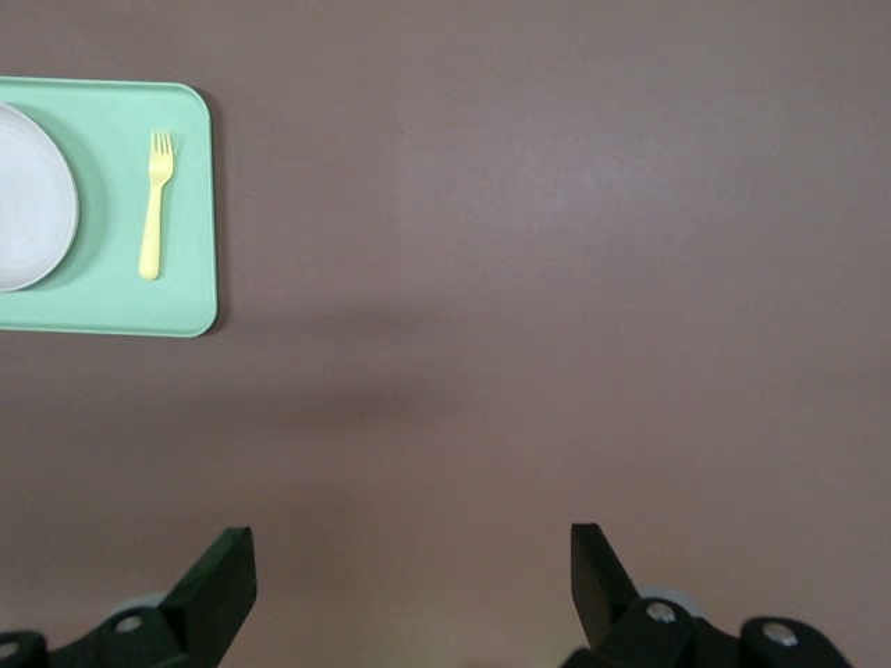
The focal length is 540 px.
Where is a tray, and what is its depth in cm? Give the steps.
Location: (100, 124)
Endpoints: (108, 81), (108, 333)
Span in the image = 333 - 81 = 252 px
Physical span ≈ 26.9 cm
Distance from the camera = focal length * physical span / span in the image = 540 * 26.9 / 252 = 57.6 cm
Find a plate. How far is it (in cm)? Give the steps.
Location: (38, 194)
Endpoints: (38, 127), (38, 280)
Span in the image = 280 - 127 = 153 px
Physical span ≈ 16.3 cm
Distance from the camera = focal length * physical span / span in the image = 540 * 16.3 / 153 = 57.5 cm
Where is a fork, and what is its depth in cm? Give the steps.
Location: (162, 146)
Endpoints: (149, 280), (164, 132)
Span in the image = sqrt((164 - 149)^2 + (280 - 132)^2) = 149 px
Physical span ≈ 15.9 cm
Distance from the camera = focal length * physical span / span in the image = 540 * 15.9 / 149 = 57.6 cm
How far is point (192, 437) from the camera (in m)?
0.627
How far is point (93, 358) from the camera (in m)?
0.613
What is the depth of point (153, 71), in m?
0.556
